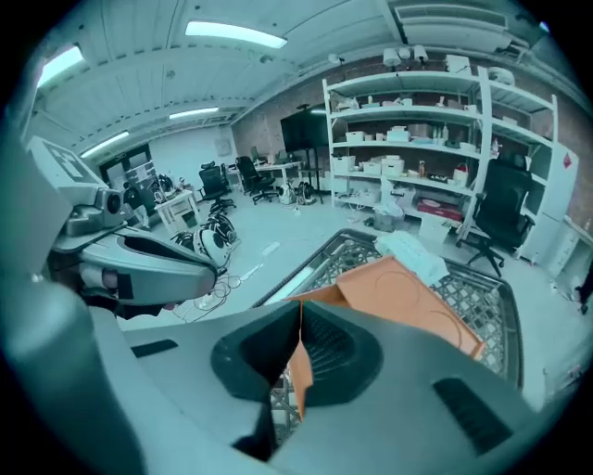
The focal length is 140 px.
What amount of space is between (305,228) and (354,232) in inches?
55.83

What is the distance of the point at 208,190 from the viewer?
288.7 cm

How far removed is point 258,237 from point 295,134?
6.845 ft

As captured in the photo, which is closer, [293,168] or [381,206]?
[381,206]

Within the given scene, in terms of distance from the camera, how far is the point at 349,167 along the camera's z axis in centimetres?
189.9

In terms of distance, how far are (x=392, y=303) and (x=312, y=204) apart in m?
2.470

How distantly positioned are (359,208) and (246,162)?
2.666m

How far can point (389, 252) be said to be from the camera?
0.332m

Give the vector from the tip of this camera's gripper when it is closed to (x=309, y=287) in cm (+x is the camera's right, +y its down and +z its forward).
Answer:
(2.8, 8.4, 23.1)

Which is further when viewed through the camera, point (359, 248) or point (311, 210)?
point (311, 210)

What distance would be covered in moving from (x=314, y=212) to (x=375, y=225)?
99.5 centimetres

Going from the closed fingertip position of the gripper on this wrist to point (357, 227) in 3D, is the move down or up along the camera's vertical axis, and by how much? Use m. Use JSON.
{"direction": "up", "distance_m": 0.114}

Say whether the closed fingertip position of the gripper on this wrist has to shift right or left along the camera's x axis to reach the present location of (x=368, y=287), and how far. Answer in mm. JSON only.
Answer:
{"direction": "right", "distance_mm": 126}

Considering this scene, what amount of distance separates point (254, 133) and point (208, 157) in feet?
6.692

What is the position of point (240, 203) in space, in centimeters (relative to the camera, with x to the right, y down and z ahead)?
(-157.3, -74.4, 339.2)

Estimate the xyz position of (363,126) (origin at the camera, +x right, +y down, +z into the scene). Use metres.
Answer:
(1.014, -1.730, 1.853)

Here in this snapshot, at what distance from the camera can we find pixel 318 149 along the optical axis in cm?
264.5

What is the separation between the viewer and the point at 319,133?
209.6 centimetres

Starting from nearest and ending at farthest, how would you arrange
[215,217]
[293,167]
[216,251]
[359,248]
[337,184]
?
[359,248]
[216,251]
[215,217]
[337,184]
[293,167]

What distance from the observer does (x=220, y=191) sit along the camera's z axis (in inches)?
111.02

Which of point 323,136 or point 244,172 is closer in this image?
point 323,136

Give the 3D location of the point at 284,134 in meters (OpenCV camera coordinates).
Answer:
(-0.343, -2.009, 2.533)

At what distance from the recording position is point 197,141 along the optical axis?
3.722m

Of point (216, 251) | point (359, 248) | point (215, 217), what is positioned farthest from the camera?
point (215, 217)

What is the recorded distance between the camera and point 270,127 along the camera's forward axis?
3.179 m

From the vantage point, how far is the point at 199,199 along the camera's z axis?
14.464 feet

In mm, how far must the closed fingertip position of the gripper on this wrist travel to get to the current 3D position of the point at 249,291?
1240
